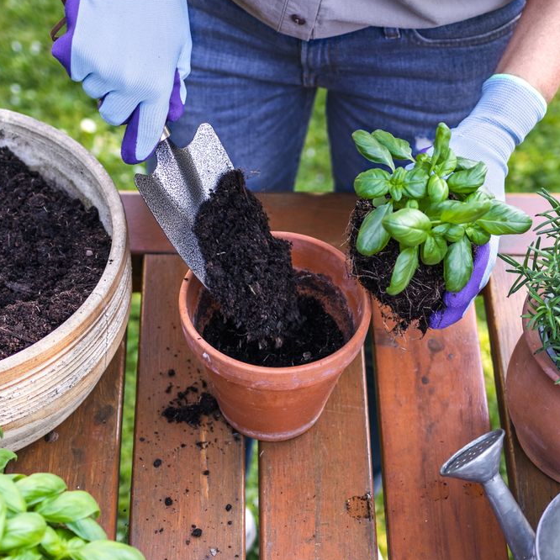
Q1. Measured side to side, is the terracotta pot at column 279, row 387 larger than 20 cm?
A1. nope

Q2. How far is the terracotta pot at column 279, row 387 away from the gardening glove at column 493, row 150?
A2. around 25.5 cm

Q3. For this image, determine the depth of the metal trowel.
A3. around 90.9 cm

